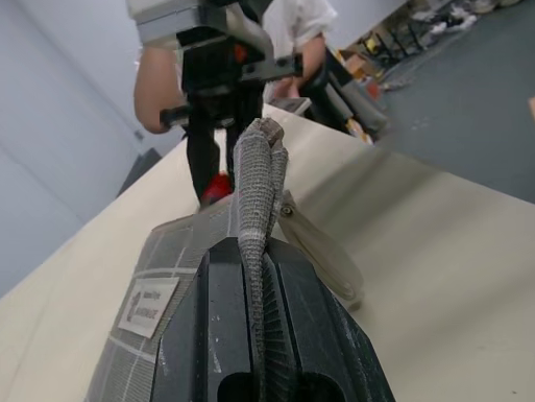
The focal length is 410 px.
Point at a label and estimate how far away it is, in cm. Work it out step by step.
Location: (150, 297)
Edge pixels: (136, 333), (158, 278)
Apparent size = √((158 − 136)² + (333 − 278)²) = 59 px
Actual size ≈ 2.9 cm
Distance = focal length × actual size ÷ apparent size = 410 × 2.9 ÷ 59 = 20.2 cm
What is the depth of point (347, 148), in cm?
30.0
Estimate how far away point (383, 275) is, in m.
0.190
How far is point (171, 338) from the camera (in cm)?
6.7
